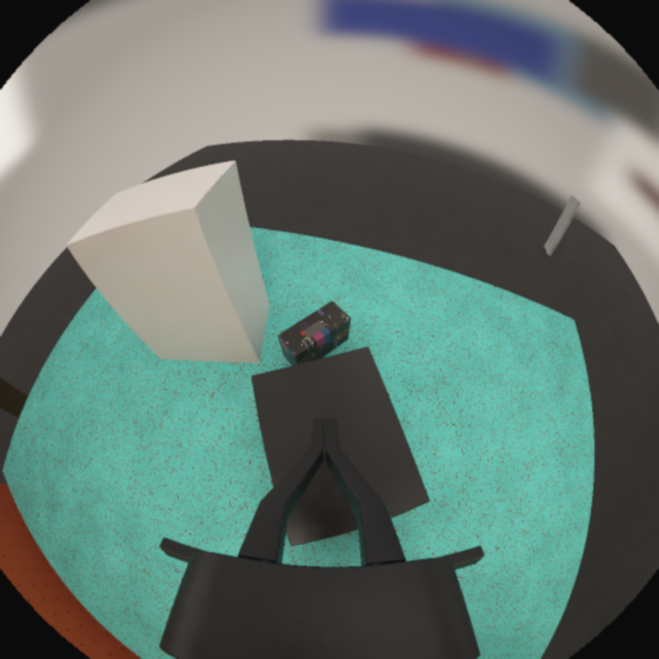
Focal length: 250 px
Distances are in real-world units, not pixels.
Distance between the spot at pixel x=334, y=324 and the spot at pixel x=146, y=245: 21.8cm
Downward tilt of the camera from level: 56 deg
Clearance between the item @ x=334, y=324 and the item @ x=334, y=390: 1.8cm
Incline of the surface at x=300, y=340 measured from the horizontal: 0 deg
